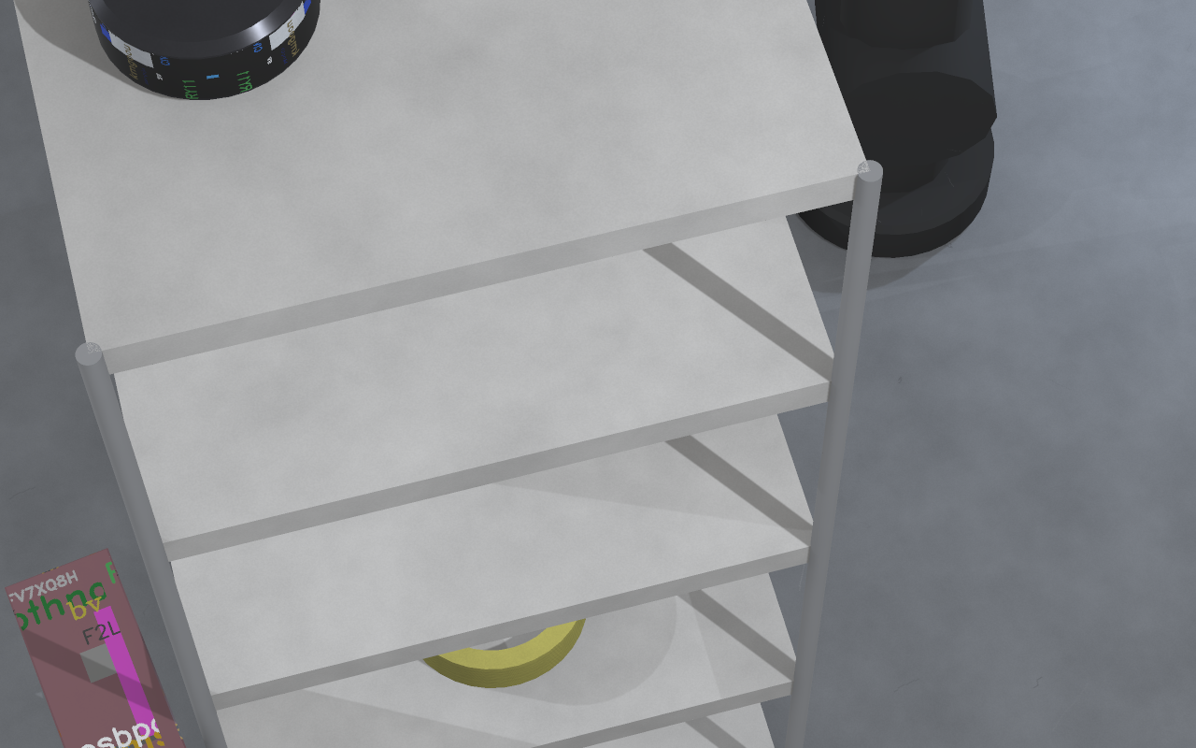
Operator: Give me the depth of the surface at column 952, row 133. Answer in centimetres. No need to be exact. Tell me briefly.
Robot: Depth: 171 cm.
Operator: Which is farther from the spot the photo was taken from, the surface at column 62, row 79 or the surface at column 905, row 630? Tell me briefly.
Robot: I'd go with the surface at column 905, row 630.
Operator: How far does the surface at column 222, row 67 lie from the point of view of this shot? Answer in centimetres. No need to be exact. Tell me briefly.
Robot: 108 cm, roughly.
Operator: Distance, the surface at column 1161, row 535 to the surface at column 905, row 630? Answer in centimetres. No need to be exact. Tell me briefly.
Robot: Roughly 16 cm.
